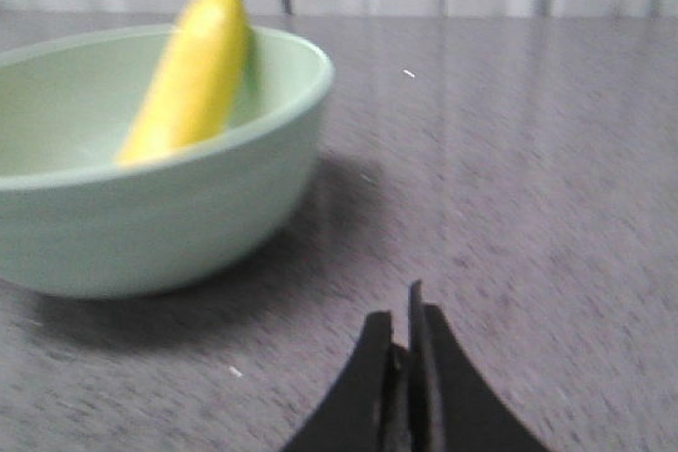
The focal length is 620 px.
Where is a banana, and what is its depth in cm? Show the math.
Location: (185, 111)
Opposite edges: (157, 67), (233, 101)
Span in the image = √((233 − 157)² + (101 − 67)²) = 83 px
Physical span ≈ 4.4 cm
Distance from the camera = focal length × physical span ÷ span in the image = 620 × 4.4 ÷ 83 = 32.9 cm
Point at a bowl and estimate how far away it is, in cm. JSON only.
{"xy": [89, 227], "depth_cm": 22.7}
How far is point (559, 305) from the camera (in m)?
0.29
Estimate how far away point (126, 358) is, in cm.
26.7
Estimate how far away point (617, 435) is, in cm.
22.6
